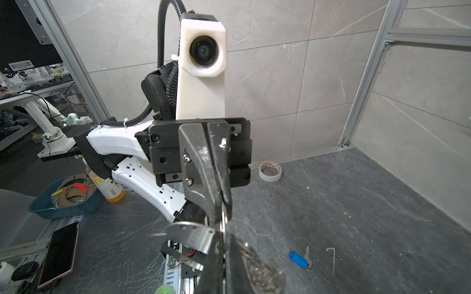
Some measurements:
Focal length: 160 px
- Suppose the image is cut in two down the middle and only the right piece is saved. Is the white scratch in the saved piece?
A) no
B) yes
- B) yes
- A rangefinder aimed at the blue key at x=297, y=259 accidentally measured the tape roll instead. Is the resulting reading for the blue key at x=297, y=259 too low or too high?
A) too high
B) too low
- A) too high
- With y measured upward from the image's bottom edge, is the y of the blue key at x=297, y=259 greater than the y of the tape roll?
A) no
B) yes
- A) no
